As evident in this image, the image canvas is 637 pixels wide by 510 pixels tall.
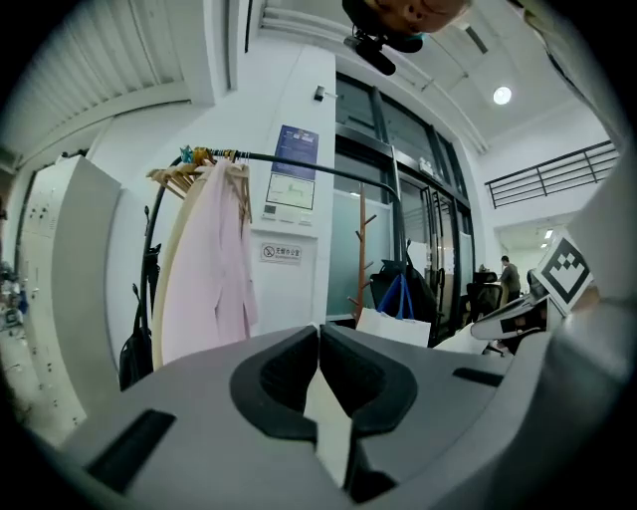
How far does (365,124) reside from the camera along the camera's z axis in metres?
1.898

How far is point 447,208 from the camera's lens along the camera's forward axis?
2131 millimetres

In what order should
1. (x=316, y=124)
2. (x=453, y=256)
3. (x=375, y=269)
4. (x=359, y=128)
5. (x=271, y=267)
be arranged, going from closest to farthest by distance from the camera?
(x=271, y=267) → (x=316, y=124) → (x=375, y=269) → (x=359, y=128) → (x=453, y=256)

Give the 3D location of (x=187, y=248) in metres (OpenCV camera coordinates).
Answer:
(-0.215, -0.007, 0.206)

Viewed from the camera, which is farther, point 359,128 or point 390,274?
point 359,128

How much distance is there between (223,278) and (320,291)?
0.718m

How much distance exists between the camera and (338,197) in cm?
146.7

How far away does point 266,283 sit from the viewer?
0.865m

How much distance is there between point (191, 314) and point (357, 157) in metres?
2.076

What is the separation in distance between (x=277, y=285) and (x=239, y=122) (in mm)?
1230

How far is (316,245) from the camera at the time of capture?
0.974 m

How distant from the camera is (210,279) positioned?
23.9cm

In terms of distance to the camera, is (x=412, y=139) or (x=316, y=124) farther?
(x=412, y=139)

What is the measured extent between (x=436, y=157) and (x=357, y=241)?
10.011 ft

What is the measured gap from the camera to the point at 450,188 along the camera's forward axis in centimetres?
211.0

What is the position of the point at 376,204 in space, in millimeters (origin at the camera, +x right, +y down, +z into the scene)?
(690, -551, 1621)

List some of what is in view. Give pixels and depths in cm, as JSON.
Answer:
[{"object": "rail", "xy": [290, 162], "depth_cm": 54.7}, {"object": "pink garment", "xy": [211, 275], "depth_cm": 24.3}]

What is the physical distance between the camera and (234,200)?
36.5cm
